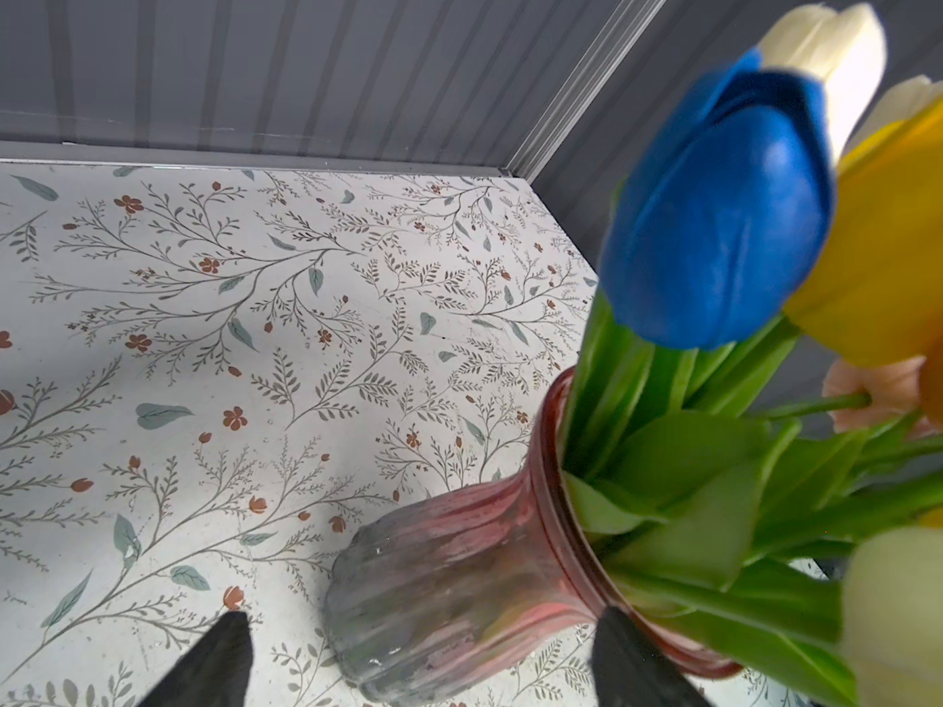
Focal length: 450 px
Q1. Verify: TCP axis passes within 4 cm of the blue tulip at (719, 208). (Y/N)
A1. N.

